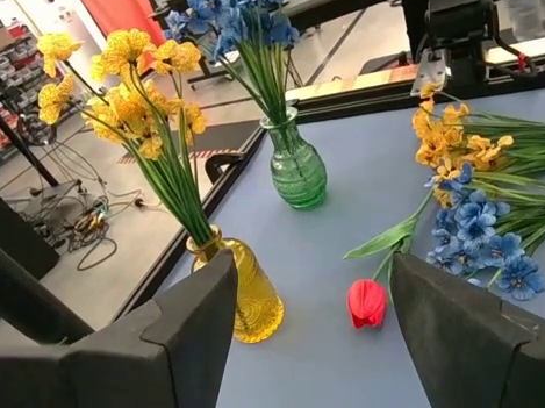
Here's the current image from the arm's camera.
- the yellow vase located at (258, 320) camera depth: 37.2 cm.
- TCP correction for the yellow vase located at (258, 320): Left by 3.3 cm, then down by 18.1 cm.
- finger alignment to the red tulip: Right by 6.7 cm, then down by 13.9 cm.
